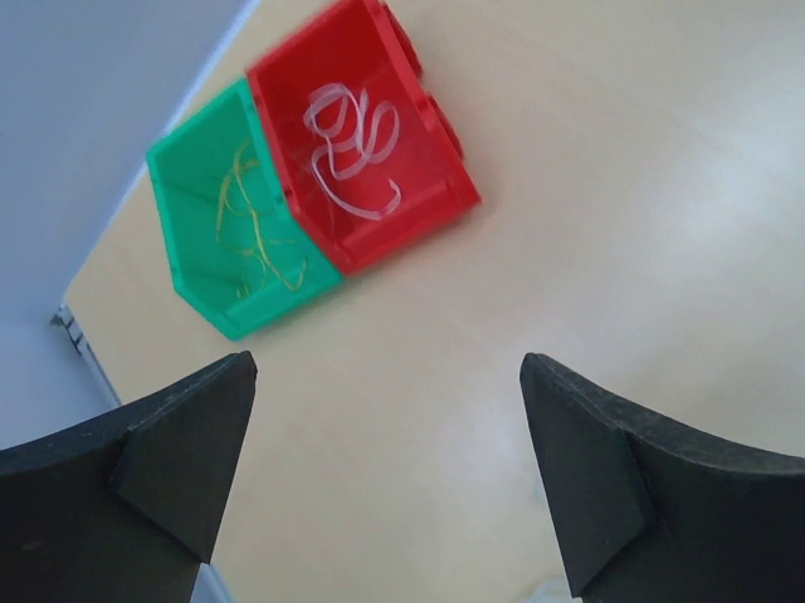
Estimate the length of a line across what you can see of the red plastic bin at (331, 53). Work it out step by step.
Physical size ≈ 18.4 cm
Edges: (302, 28), (407, 243)
Size in pixels = sqrt((407 - 302)^2 + (243 - 28)^2) = 239 px
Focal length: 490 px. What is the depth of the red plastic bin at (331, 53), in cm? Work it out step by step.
Depth = focal length * physical size / size in pixels = 490 * 18.4 / 239 = 37.7 cm
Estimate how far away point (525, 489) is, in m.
0.325
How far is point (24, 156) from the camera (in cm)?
48.4
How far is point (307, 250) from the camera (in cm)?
36.7
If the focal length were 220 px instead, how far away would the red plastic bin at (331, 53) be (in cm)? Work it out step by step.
Depth = focal length * physical size / size in pixels = 220 * 18.4 / 239 = 16.9 cm
